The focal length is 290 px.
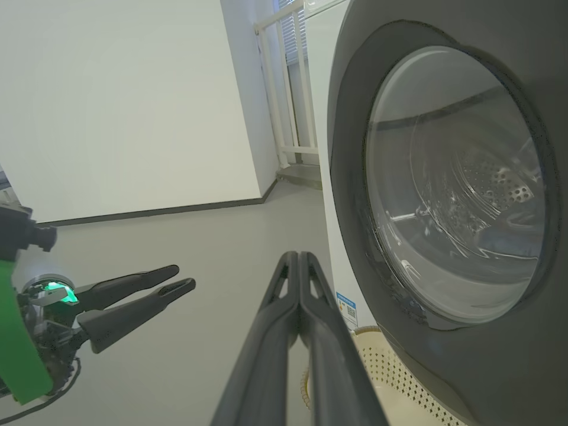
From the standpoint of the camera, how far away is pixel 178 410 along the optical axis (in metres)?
0.595

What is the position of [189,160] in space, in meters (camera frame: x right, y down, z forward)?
(-0.518, -0.289, 1.616)

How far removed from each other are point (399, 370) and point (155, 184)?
5.081ft

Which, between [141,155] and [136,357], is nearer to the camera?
[136,357]

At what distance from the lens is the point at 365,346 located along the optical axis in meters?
0.582

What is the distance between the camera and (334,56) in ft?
1.429

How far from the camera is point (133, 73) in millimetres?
1451

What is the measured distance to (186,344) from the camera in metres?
0.768

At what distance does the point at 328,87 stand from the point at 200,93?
3.870ft

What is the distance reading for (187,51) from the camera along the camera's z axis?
1381 mm

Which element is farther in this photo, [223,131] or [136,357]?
[223,131]

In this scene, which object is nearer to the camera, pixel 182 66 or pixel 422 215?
pixel 422 215

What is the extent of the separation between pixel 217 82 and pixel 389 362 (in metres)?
1.374

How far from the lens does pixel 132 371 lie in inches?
27.99

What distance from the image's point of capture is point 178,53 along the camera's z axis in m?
1.391

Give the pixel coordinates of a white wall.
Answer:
[88, 106]

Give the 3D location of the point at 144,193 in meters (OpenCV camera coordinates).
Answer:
(-0.816, -0.113, 1.722)

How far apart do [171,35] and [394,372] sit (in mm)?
1587
